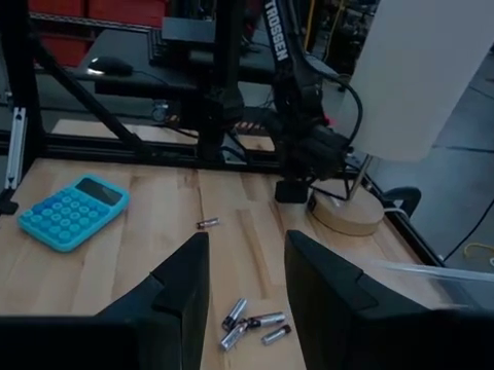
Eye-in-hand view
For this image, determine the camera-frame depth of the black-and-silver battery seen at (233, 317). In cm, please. 43.5 centimeters
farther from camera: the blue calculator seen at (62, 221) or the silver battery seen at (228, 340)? the blue calculator
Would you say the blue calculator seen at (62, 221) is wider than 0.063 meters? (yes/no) yes
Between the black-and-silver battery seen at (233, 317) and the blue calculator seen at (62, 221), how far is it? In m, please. 0.290 meters
